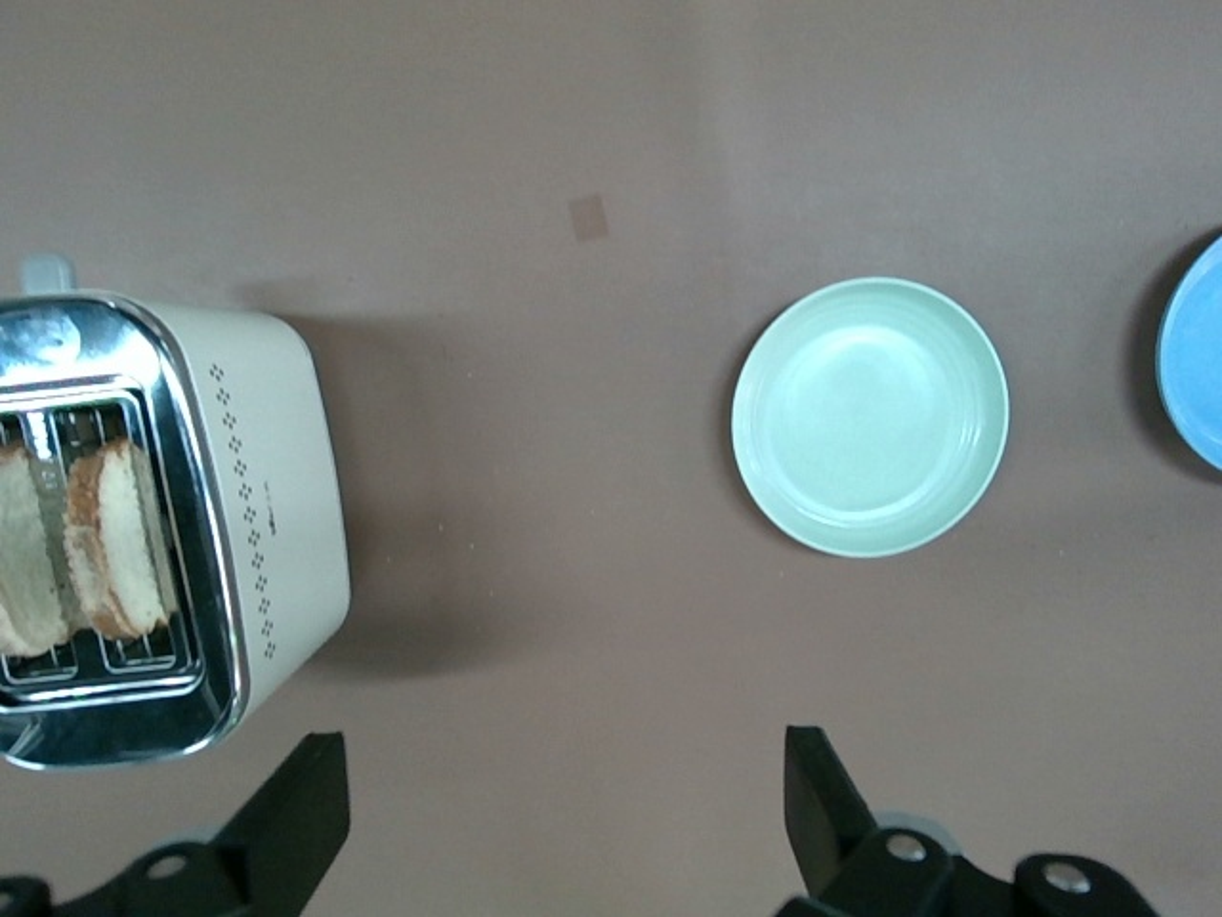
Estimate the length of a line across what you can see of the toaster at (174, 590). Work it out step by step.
True span ≈ 24.0 cm
Opposite edges: (174, 306), (174, 755)
Span in pixels = 755 - 306 = 449 px
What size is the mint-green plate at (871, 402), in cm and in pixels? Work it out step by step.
True span ≈ 20.2 cm
Opposite edges: (869, 277), (869, 556)
Span in pixels = 556 - 277 = 279 px
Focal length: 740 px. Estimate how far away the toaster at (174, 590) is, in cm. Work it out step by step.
Depth = focal length · true span / span in pixels = 740 · 24.0 / 449 = 39.6 cm
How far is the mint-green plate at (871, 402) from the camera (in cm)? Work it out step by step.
Depth = focal length · true span / span in pixels = 740 · 20.2 / 279 = 53.6 cm
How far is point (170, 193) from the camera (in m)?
0.52
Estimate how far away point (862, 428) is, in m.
0.55
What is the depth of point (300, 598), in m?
0.46
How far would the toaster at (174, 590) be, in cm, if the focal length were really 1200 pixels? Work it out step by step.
Depth = focal length · true span / span in pixels = 1200 · 24.0 / 449 = 64.1 cm
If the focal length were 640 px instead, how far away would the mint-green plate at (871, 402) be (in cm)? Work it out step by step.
Depth = focal length · true span / span in pixels = 640 · 20.2 / 279 = 46.3 cm
